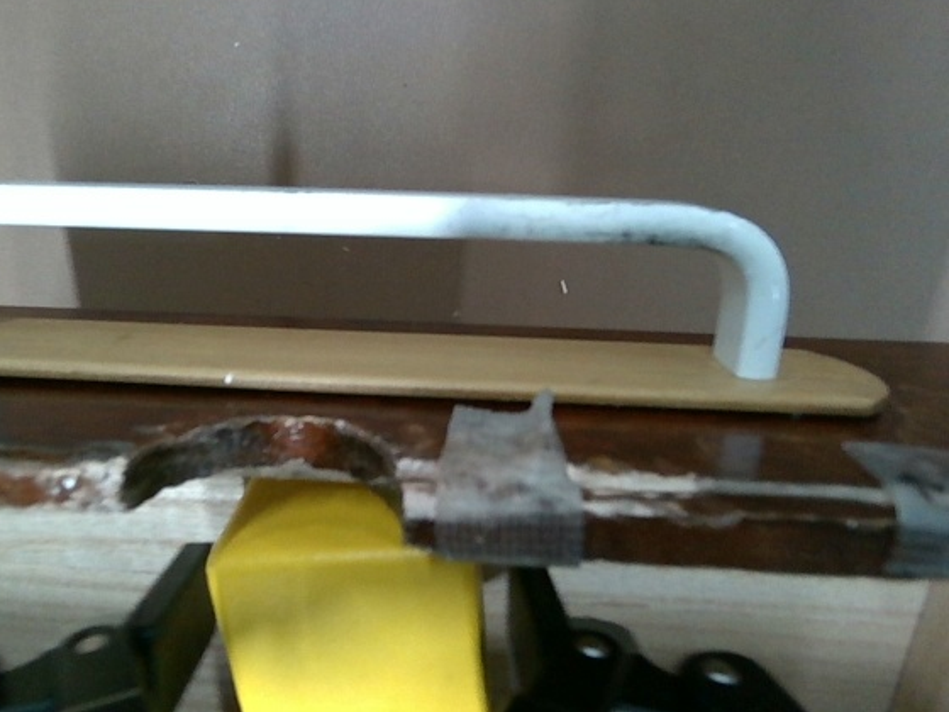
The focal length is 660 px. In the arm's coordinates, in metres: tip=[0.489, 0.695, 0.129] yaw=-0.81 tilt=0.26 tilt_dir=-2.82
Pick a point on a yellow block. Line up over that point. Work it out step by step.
Yellow block: at (351, 629)
Where the gripper would land: (367, 575)
Gap right in the picture ≈ 0.003 m
Gap up in the picture ≈ 0.018 m (measured in the arm's xy plane; from this camera angle, the point appears below the landing spot)
Picture right, in the arm's axes = (cos(yaw), sin(yaw)) = (cos(-0.81), sin(-0.81)) = (0.689, -0.724)
Picture up, in the arm's axes = (-sin(yaw), cos(yaw)) = (0.724, 0.689)
Move = gap right * picture right + gap up * picture up = 0.003 * (0.689, -0.724) + 0.018 * (0.724, 0.689) = (0.015, 0.010) m
New position = tip + move = (0.489, 0.695) + (0.015, 0.010) = (0.504, 0.705) m
Length of the move = sqrt(0.015^2 + 0.010^2) = 0.018 m
Lined up before the move (within 0.02 m)? 0.018 < 0.02, so yes
